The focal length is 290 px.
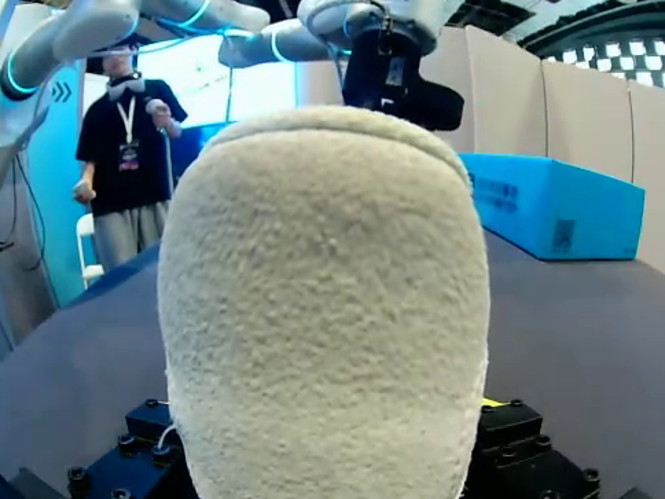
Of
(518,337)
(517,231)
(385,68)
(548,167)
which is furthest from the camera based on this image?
(517,231)

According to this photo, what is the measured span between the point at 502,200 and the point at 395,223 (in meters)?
0.471

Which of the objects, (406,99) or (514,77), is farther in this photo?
(514,77)

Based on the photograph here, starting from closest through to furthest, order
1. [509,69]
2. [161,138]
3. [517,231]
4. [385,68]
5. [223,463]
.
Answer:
[223,463], [385,68], [517,231], [161,138], [509,69]

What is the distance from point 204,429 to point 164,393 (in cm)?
12.7

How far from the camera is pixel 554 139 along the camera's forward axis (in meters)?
1.623

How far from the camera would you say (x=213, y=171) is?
2.09 inches

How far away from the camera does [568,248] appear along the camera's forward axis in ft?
1.052

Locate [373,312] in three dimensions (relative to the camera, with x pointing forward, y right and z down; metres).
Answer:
(0.049, 0.007, 0.011)

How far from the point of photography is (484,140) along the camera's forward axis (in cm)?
156.9

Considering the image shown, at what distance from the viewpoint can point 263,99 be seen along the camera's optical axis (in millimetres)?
1648

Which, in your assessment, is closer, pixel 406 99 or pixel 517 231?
pixel 406 99

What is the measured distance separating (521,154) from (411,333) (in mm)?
2190

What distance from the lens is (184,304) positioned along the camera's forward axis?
5.3cm

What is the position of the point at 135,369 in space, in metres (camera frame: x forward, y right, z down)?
(0.157, -0.141, 0.080)

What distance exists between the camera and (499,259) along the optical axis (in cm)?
33.8

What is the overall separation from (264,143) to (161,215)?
4.329ft

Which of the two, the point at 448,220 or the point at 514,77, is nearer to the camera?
the point at 448,220

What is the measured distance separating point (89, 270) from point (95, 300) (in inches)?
68.67

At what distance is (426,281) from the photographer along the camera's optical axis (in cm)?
5.1

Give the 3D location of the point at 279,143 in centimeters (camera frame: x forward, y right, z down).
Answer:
(5.3, -1.0, -2.1)

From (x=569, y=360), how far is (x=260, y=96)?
193.5 centimetres

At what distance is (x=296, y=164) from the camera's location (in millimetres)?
51
